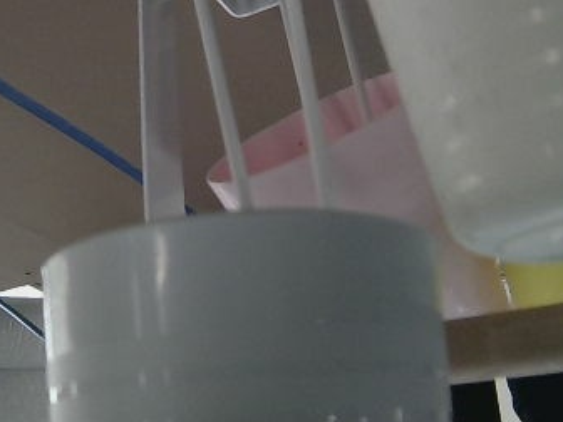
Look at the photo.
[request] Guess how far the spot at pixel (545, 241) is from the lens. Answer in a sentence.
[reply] The spot at pixel (545, 241) has a depth from the camera of 14 centimetres.
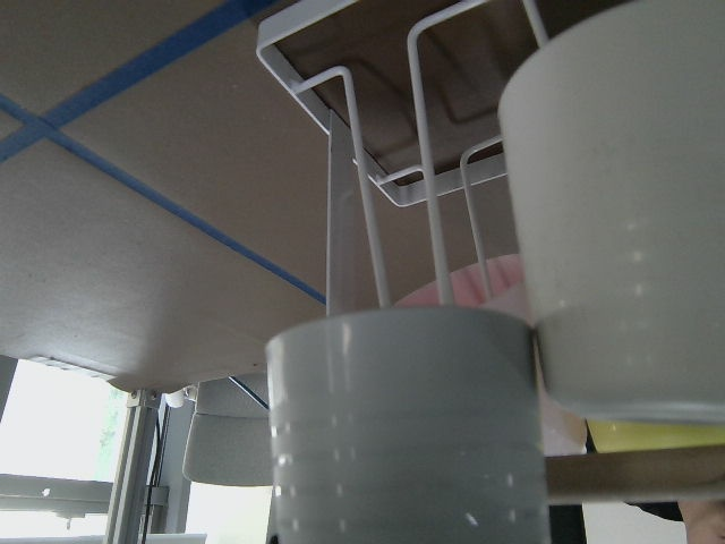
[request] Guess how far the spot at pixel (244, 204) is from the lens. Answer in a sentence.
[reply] The spot at pixel (244, 204) has a depth from the camera of 33 centimetres.
